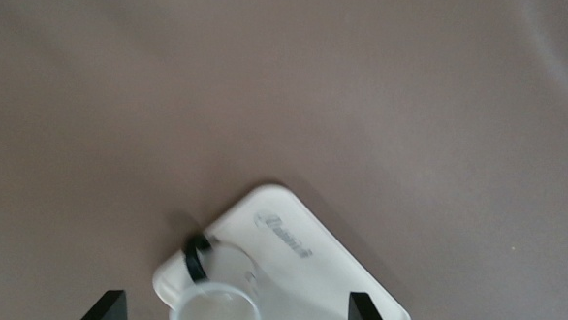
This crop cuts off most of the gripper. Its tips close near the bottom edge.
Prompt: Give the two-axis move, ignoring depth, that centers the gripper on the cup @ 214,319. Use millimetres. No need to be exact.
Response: left by 45, down by 141

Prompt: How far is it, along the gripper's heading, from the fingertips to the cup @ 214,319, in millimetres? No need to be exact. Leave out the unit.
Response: 271

